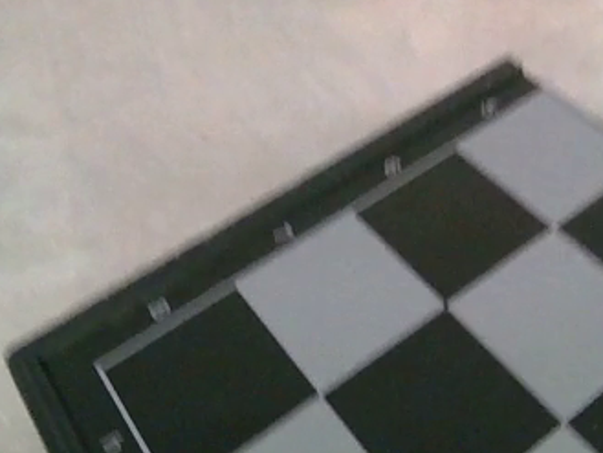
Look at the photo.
Query: Estimate depth: point <233, 94>. Tell me briefly.
Result: That's 30.4 cm.
Query: If I'm looking through this camera, how far away is point <405, 220>? Tell me briefly.
Result: It's roughly 20.4 cm from the lens.
Query: What distance is point <312, 101> from the camera at? Tell me briefly.
Result: 29.7 cm, roughly.
Query: Please determine whether point <466, 123> is closer to the camera than point <96, 65>.
Result: yes
Query: What's farther from the viewpoint: point <180, 169> or point <101, 59>? Tell me briefly.
Result: Point <101, 59>, it's more distant.
